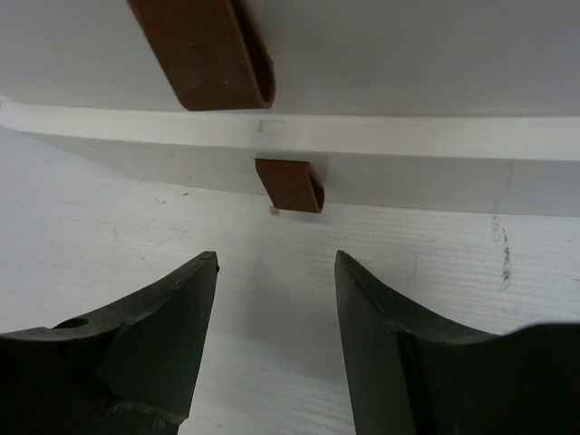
Looking at this photo, what's the depth of pixel (324, 99)?
[1] 42.0 cm [2] 15.8 cm [3] 25.8 cm [4] 9.7 cm
Answer: [4]
How far does pixel (166, 265) lie from the point of view of this shot?
[1] 20.1 cm [2] 39.6 cm [3] 5.2 cm [4] 10.2 cm
Answer: [1]
Kindly provide the distance between the higher handle seen at (208, 50) and the lowest brown handle seen at (290, 184).
[1] 6.9 cm [2] 3.2 cm
Answer: [1]
Quick check: how far is pixel (324, 99) from pixel (125, 261)?
[1] 16.5 cm [2] 7.3 cm [3] 24.8 cm [4] 11.0 cm
Answer: [1]
So how much further back is pixel (125, 261) than the higher handle seen at (208, 50), then?
[1] 14.1 cm [2] 32.5 cm [3] 21.4 cm
Answer: [1]
Between pixel (281, 138) and pixel (514, 151), how far is it?
[1] 11.7 cm [2] 6.5 cm
Answer: [2]
What depth would a depth sensor at the camera report for pixel (514, 151)?
[1] 9.3 cm [2] 13.1 cm
Answer: [1]
